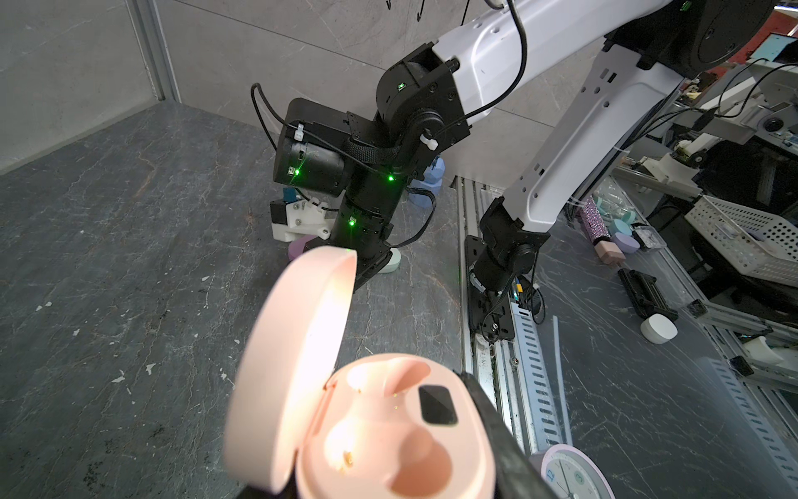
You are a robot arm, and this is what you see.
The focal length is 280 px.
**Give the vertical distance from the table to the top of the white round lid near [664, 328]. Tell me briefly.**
Its top is 2.6 centimeters up.

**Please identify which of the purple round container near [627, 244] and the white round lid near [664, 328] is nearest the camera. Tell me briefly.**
The closer one is the white round lid.

